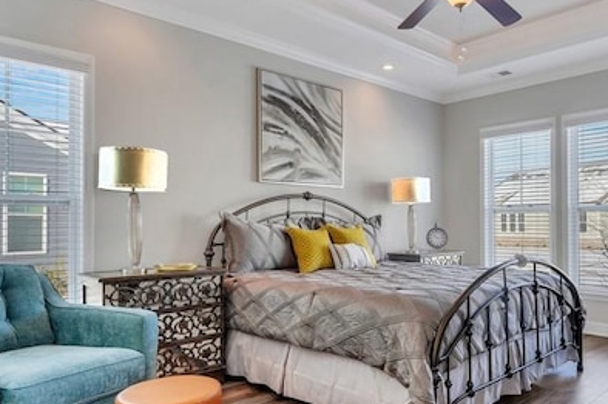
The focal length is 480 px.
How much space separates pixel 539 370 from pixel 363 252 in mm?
1774

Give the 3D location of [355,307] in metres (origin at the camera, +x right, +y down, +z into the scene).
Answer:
(0.30, 0.61, 2.73)

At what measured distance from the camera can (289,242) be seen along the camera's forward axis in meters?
4.27

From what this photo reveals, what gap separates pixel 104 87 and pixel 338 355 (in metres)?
2.58

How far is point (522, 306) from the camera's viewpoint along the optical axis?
3.03 m

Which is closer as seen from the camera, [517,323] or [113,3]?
[517,323]

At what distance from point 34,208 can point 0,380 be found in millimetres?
1612

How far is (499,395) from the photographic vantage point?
283 centimetres

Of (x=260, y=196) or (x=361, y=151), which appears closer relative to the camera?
(x=260, y=196)

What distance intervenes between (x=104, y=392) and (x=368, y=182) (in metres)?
3.70

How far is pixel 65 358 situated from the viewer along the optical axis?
7.99 ft

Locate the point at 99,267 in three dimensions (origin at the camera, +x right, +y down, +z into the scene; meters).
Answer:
(-1.46, 0.49, 3.67)

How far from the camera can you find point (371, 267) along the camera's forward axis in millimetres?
4192

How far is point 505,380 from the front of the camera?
2.88 m

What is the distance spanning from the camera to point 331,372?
2.92m

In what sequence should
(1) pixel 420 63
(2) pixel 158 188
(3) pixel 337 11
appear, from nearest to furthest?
(2) pixel 158 188 → (3) pixel 337 11 → (1) pixel 420 63

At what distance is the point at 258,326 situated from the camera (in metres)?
3.43

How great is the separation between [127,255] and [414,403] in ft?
8.07

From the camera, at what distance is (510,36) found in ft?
16.2

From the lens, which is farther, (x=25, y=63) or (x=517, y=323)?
(x=25, y=63)

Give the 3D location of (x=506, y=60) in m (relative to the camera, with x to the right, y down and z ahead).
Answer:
(2.14, -1.48, 4.95)

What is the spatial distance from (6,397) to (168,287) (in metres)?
1.39

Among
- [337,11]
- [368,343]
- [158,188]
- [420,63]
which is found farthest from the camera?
[420,63]
